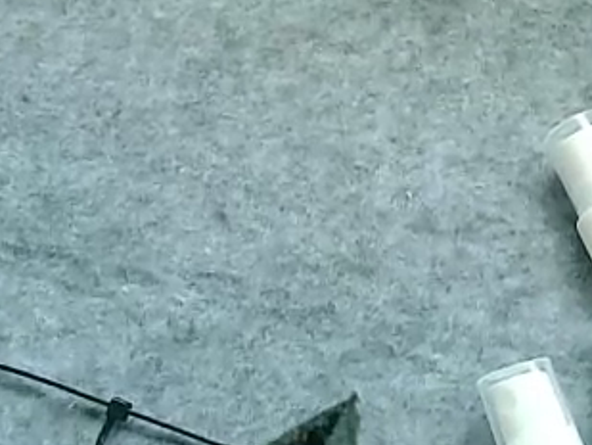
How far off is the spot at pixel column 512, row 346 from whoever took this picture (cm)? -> 21.0 centimetres
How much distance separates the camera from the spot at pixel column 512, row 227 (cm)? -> 22.7 centimetres
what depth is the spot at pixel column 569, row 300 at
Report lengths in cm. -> 21.5 centimetres
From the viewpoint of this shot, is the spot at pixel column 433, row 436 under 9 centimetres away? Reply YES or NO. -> NO
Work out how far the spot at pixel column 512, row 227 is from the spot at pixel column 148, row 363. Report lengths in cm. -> 10.0 centimetres
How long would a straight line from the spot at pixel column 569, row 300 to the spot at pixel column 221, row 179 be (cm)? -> 10.0 centimetres
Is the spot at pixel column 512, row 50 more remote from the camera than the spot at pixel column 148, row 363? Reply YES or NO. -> YES
